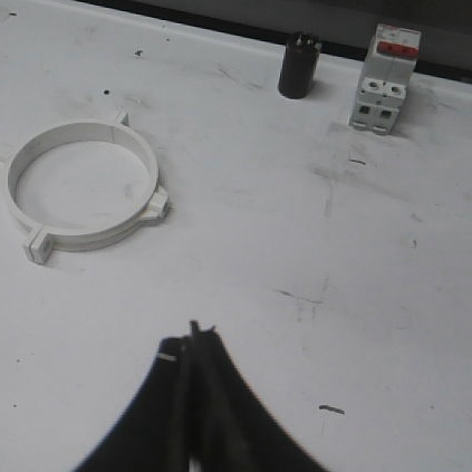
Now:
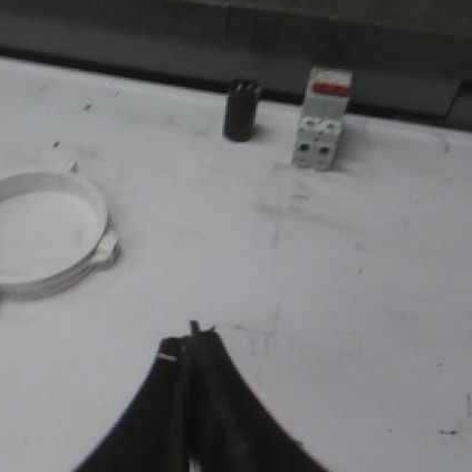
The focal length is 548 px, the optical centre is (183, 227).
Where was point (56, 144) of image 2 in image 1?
[106, 92]
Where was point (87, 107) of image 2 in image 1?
[138, 53]
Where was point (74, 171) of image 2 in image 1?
[125, 123]
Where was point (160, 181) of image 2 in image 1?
[211, 137]
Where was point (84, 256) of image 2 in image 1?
[135, 212]
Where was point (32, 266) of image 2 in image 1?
[83, 218]
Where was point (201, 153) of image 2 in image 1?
[255, 109]
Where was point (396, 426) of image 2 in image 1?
[440, 404]
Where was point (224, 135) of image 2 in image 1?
[280, 90]
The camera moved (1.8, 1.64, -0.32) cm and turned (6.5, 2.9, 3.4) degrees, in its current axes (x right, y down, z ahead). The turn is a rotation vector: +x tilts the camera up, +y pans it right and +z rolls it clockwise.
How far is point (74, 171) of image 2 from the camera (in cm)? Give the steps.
In image 1: (125, 123)
Lens distortion: small
With the camera's turn undone = (125, 123) rotated by (-6.5, -2.9, -3.4) degrees = (94, 190)
Parallax in x = 94 − 74 = 20 px
Pixels from centre = 94 − 183 = -89 px
Depth = (focal length × move right − pixels from centre × move ahead) ÷ parallax = (548 × 1.8 − (-89) × (-0.32)) ÷ 20 = (986.4 − 28.48) ÷ 20 = 957.92 ÷ 20 = 47.9 cm
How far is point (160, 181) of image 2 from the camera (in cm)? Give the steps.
In image 1: (211, 137)
Lens distortion: small
With the camera's turn undone = (211, 137) rotated by (-6.5, -2.9, -3.4) degrees = (180, 199)
Parallax in x = 180 − 160 = 20 px
Pixels from centre = 180 − 183 = -3 px
Depth = (focal length × move right − pixels from centre × move ahead) ÷ parallax = (548 × 1.8 − (-3) × (-0.32)) ÷ 20 = (986.4 − 0.96) ÷ 20 = 985.44 ÷ 20 = 49.3 cm
